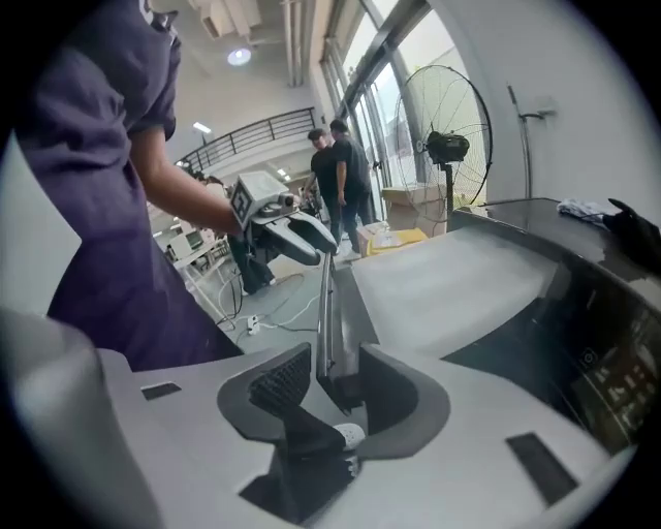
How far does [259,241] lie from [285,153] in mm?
5347

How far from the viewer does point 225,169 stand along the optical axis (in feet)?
12.94

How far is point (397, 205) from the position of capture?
1.36 meters

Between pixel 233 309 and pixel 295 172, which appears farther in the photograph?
pixel 295 172

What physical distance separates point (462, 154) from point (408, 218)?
737 mm

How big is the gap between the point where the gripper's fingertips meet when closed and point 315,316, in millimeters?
1341

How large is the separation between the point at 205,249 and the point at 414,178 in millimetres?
2740

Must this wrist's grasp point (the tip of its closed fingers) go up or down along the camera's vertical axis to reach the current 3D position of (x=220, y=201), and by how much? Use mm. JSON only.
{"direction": "up", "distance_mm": 176}

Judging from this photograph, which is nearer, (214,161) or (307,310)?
(307,310)

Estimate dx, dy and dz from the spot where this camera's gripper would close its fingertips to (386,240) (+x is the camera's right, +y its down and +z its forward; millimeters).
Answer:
(356, -224, 889)

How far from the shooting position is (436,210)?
108.3 cm

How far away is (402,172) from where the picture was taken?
1.77 m

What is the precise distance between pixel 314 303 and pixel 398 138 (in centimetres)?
228.1

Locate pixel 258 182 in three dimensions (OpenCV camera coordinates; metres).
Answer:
(-0.126, -0.140, 0.229)

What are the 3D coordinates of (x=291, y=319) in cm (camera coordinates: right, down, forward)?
(-39.5, 50.4, 140.2)

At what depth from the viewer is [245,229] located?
0.24m

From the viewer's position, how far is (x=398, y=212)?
139.4 centimetres

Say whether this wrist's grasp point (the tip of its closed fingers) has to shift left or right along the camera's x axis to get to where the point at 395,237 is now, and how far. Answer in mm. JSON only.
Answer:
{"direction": "right", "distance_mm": 419}

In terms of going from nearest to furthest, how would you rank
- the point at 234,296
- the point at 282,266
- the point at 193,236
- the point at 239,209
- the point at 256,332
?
1. the point at 239,209
2. the point at 256,332
3. the point at 193,236
4. the point at 234,296
5. the point at 282,266

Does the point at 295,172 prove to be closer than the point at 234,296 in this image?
No

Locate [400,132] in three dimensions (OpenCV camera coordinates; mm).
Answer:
(832, -1675, 1526)

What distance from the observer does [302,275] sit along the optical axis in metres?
2.06

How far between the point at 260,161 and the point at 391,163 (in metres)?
4.16

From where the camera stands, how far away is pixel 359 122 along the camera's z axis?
2.32 metres

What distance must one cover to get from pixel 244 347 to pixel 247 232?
1408 millimetres

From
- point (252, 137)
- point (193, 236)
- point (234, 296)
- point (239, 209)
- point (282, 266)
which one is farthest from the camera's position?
point (252, 137)

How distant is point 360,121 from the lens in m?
2.28
